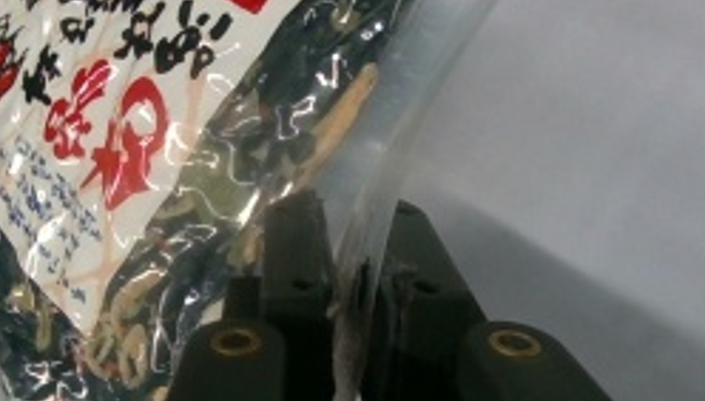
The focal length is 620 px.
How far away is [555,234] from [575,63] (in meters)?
0.033

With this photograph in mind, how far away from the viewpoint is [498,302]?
4.28 inches

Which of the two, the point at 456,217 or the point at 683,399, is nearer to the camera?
the point at 683,399

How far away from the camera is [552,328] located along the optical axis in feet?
0.342

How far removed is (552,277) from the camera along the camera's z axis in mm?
106

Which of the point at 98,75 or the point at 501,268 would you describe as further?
the point at 98,75

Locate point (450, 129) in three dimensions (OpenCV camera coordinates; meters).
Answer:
(0.019, -0.014, 0.124)

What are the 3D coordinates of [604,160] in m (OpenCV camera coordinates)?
(0.042, -0.007, 0.110)

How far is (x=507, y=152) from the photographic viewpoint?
0.118 m

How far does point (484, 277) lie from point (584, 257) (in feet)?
0.053

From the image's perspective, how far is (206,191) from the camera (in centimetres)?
13.0

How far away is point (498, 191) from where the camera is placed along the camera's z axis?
0.116 meters

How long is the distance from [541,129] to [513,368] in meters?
0.061

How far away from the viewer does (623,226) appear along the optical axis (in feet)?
0.345

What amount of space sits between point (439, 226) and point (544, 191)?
19 mm

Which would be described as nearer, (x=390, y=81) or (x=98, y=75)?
(x=390, y=81)

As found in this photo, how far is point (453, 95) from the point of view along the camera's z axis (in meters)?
0.116
